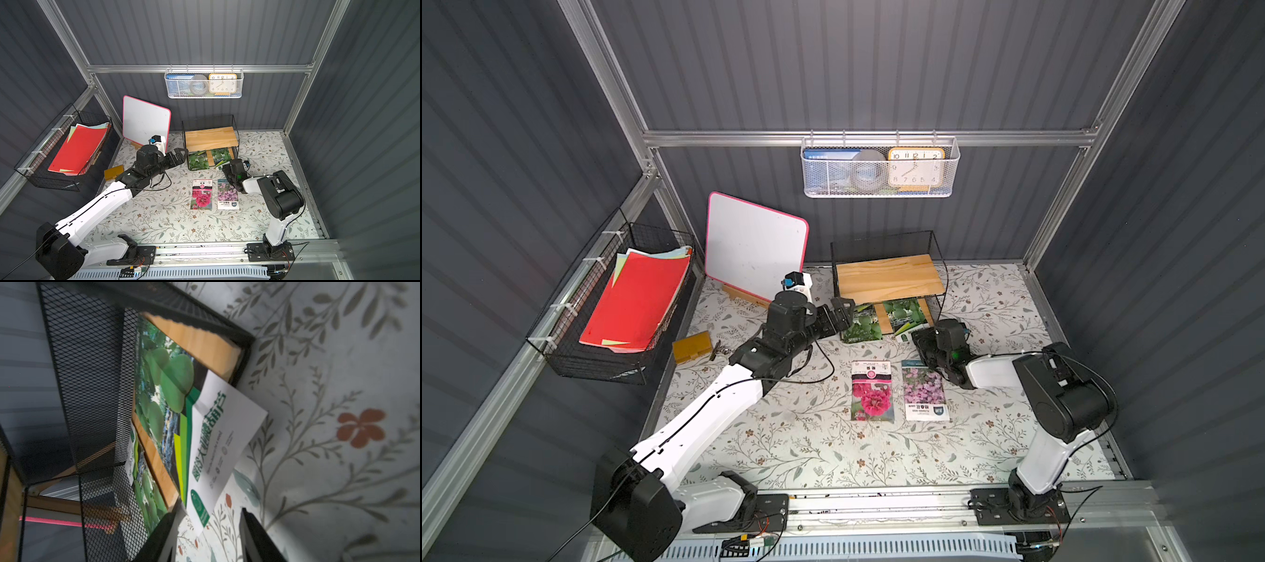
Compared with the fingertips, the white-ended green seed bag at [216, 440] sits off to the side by 3 mm to the right.
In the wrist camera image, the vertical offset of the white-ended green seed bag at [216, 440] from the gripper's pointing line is 37 mm up.
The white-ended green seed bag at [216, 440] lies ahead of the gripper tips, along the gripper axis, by 22 mm.
